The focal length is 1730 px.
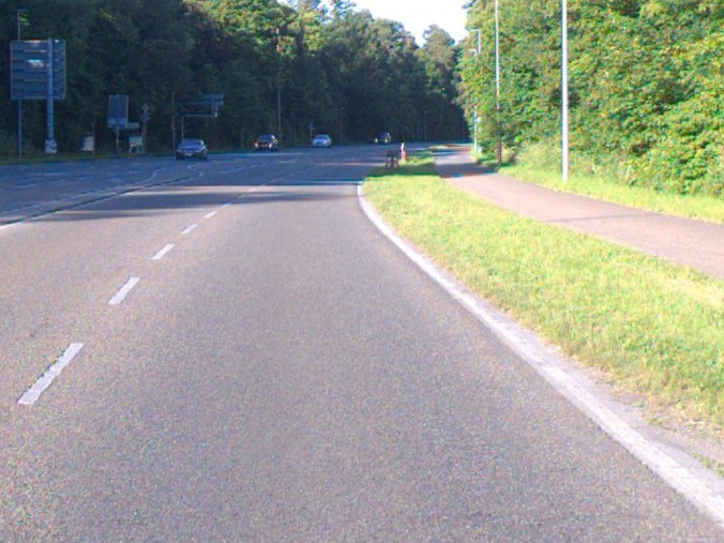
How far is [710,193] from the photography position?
37.0 meters

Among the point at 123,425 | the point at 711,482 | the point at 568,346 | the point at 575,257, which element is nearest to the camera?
the point at 711,482

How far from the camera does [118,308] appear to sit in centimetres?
1538

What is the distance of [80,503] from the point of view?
7.14m

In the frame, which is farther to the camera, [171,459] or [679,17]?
[679,17]

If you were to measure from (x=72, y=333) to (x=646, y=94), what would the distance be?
34509 mm

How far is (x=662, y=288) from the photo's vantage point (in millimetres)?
18021

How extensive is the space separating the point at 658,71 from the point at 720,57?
6.19m

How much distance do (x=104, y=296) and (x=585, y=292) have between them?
15.8 feet

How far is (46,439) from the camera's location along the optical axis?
8.67 metres

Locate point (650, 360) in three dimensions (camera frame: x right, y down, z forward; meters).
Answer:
(1.94, 0.56, 11.85)

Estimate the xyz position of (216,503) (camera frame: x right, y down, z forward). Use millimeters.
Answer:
(-608, 918, 7287)

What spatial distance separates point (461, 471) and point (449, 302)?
8.32 meters

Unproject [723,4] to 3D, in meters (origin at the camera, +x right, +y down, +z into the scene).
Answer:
(8.30, -5.86, 39.82)

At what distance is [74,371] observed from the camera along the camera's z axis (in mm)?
11366

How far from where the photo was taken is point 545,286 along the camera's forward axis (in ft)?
59.9

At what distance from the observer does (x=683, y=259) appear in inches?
901

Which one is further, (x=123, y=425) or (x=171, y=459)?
(x=123, y=425)

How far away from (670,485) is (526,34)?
70305 millimetres

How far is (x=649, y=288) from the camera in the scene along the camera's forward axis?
18608mm

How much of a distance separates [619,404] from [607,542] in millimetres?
3563

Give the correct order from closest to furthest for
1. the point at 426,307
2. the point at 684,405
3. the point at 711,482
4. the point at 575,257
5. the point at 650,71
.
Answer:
the point at 711,482 < the point at 684,405 < the point at 426,307 < the point at 575,257 < the point at 650,71
